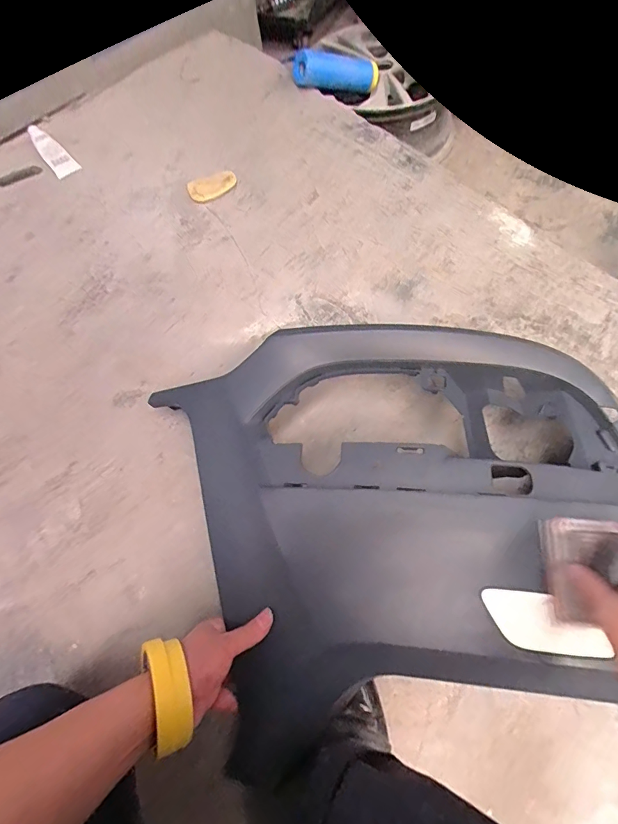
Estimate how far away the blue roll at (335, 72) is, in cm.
112.1
